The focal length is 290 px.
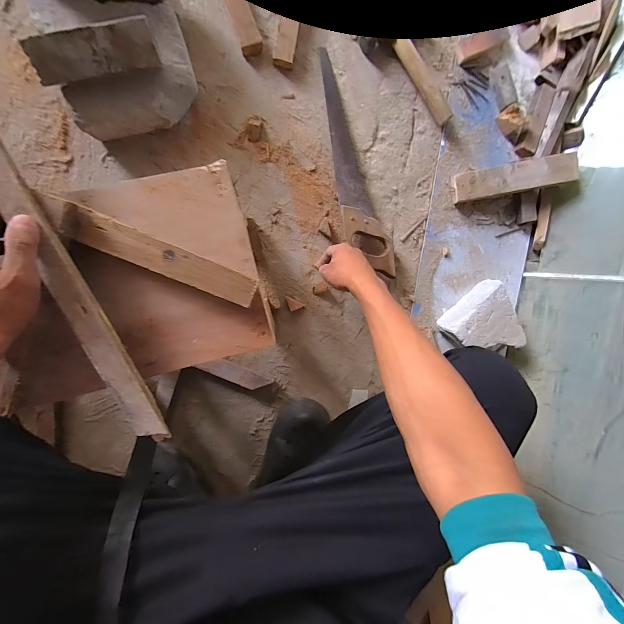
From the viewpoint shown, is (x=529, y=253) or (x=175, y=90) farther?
(x=529, y=253)

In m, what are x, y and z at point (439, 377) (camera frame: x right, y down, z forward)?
(0.122, 0.063, 0.279)

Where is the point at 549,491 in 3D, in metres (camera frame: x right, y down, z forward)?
(0.469, 0.354, 0.577)

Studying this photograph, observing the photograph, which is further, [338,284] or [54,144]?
[54,144]

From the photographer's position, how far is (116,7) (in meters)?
0.446

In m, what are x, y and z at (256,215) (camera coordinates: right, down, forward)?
(-0.107, -0.186, 0.562)

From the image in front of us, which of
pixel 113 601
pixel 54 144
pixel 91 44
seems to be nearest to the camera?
pixel 113 601

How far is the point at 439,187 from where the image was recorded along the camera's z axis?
58.2 centimetres

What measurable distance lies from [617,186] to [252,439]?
0.832 metres

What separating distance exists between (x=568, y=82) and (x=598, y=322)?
0.441 m

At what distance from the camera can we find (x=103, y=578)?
0.272 metres

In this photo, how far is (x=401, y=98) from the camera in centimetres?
56.3

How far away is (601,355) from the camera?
535 mm

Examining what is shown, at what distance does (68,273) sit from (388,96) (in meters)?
0.603

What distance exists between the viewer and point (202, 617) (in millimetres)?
273

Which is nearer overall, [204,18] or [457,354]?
[457,354]

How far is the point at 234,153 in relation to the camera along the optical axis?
54.7cm

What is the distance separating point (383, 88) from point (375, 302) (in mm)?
457

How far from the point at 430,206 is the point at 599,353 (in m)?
0.410

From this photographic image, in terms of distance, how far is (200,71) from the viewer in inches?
20.61

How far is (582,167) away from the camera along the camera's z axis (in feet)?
1.804

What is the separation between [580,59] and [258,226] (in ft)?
2.133

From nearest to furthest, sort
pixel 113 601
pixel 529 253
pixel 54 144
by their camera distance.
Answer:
pixel 113 601, pixel 54 144, pixel 529 253
